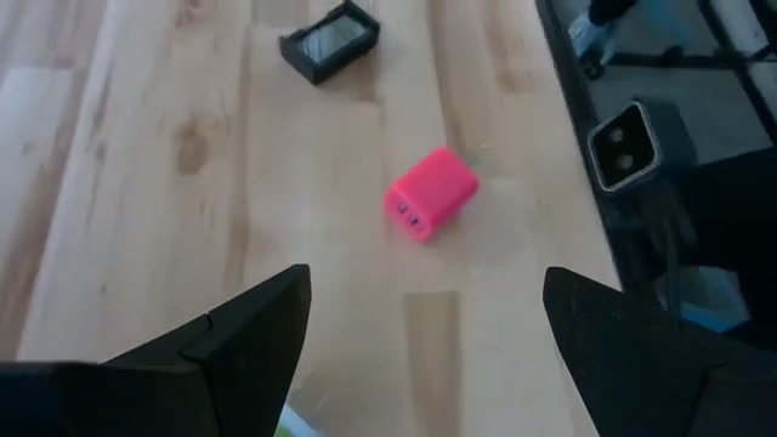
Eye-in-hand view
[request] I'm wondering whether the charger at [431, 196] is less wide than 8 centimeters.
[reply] Yep.
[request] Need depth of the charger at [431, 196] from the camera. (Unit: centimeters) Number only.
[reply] 20.3
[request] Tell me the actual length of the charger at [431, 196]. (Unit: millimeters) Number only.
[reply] 49
